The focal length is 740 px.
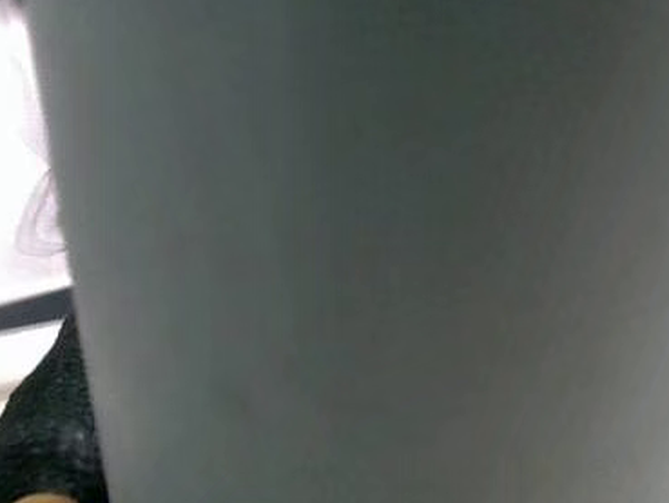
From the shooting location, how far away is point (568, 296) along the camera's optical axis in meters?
0.05

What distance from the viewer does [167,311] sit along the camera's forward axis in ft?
0.18

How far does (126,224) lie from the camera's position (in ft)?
0.18

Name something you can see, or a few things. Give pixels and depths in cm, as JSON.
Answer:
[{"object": "white tube", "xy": [385, 198], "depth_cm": 4.6}]

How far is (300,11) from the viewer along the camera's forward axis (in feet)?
0.14

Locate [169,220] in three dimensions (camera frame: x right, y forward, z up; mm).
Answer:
(-12, 51, 2)

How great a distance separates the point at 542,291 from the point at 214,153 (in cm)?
2.3

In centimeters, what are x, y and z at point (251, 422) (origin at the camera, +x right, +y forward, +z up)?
(-0.6, 5.6, -1.3)

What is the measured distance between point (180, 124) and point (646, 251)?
31 millimetres

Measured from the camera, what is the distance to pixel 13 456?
6.3 cm

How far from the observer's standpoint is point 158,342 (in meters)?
0.06

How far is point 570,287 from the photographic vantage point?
5.0 cm

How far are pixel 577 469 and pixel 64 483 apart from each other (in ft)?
0.14

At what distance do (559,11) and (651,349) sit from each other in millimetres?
26

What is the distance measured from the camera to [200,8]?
4.4cm
